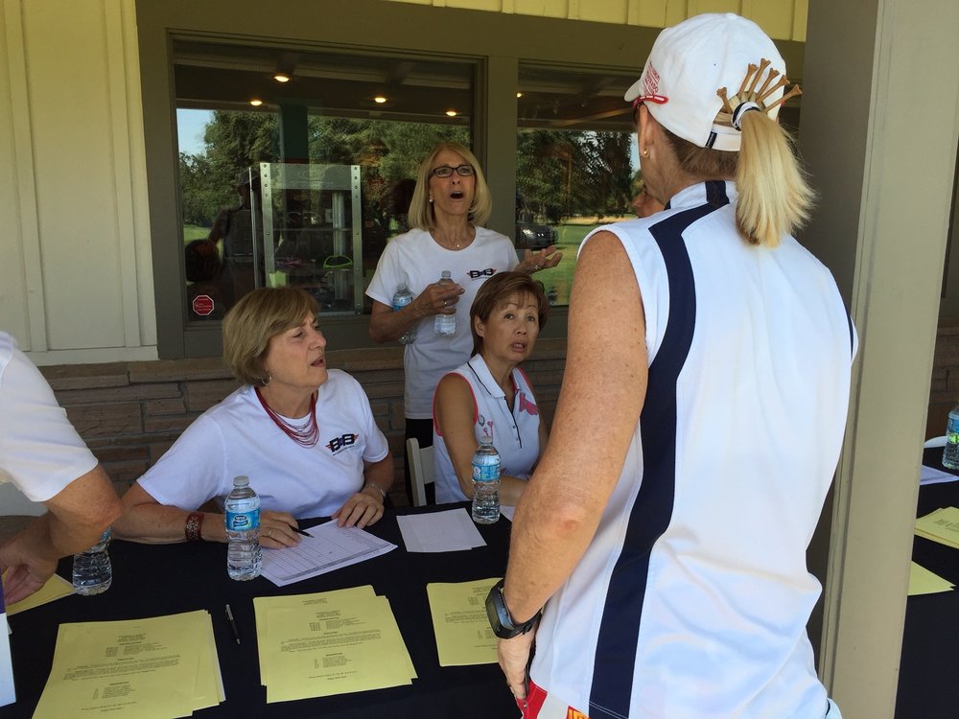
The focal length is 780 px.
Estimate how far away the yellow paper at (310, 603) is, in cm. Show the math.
Edge pixels: (253, 609), (375, 595)
Real size ≈ 26.5 cm
Apparent size = √((375 − 253)² + (609 − 595)²) = 123 px
Distance = focal length × real size / apparent size = 780 × 26.5 / 123 = 168.0 cm
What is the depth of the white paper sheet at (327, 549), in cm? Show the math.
Edge pixels: (262, 576), (382, 538)
Real size ≈ 31.4 cm
Apparent size = √((382 − 262)² + (576 − 538)²) = 126 px
Distance = focal length × real size / apparent size = 780 × 31.4 / 126 = 194.4 cm
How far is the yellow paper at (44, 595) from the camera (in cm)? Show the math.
Edge pixels: (5, 607), (71, 583)
Real size ≈ 15.5 cm
Apparent size = √((71 − 5)² + (607 − 583)²) = 70 px
Distance = focal length × real size / apparent size = 780 × 15.5 / 70 = 172.7 cm
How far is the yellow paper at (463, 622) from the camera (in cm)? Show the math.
Edge pixels: (463, 582), (463, 666)
Real size ≈ 17.3 cm
Apparent size = 666 − 582 = 84 px
Distance = focal length × real size / apparent size = 780 × 17.3 / 84 = 160.6 cm
